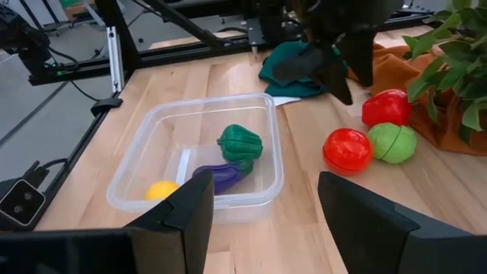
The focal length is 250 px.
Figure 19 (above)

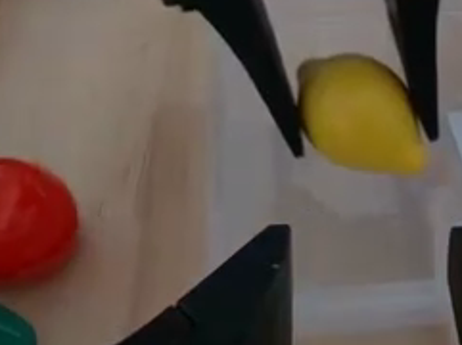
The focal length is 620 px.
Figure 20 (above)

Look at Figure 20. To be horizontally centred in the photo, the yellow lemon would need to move left.
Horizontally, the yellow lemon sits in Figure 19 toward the left.
